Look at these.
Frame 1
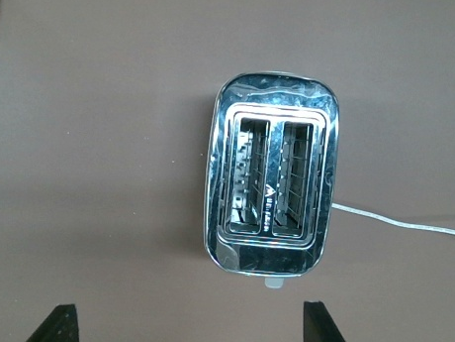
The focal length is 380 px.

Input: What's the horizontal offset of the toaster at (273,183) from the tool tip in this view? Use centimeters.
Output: right by 8.4 centimeters
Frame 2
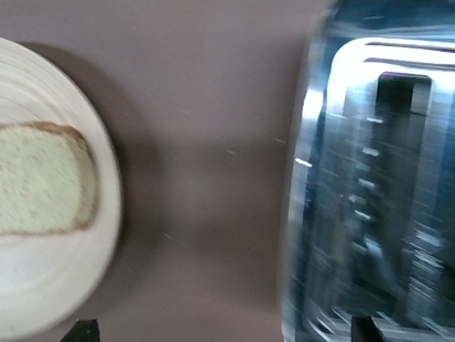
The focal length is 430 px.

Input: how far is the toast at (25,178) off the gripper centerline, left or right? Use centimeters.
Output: left by 20.7 centimeters
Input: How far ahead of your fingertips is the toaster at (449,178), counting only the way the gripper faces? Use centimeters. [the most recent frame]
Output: about 7.1 centimeters
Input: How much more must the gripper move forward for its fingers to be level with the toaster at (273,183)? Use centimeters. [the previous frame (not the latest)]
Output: about 30.6 centimeters
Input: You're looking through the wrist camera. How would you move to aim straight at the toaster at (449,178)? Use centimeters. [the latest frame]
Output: right by 11.8 centimeters and up by 4.7 centimeters
